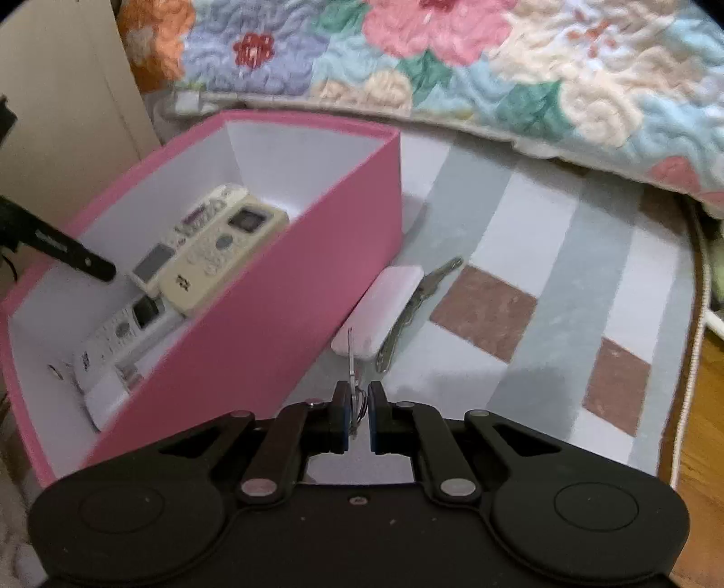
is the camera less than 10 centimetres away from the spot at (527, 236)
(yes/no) no
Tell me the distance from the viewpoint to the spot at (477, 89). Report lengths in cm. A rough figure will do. 22 centimetres
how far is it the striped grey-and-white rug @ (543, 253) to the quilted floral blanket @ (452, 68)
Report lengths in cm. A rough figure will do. 18 centimetres
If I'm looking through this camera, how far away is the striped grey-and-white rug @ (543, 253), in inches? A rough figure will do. 10 inches
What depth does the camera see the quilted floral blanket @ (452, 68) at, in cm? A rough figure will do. 22 centimetres
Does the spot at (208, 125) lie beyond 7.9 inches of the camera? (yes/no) yes
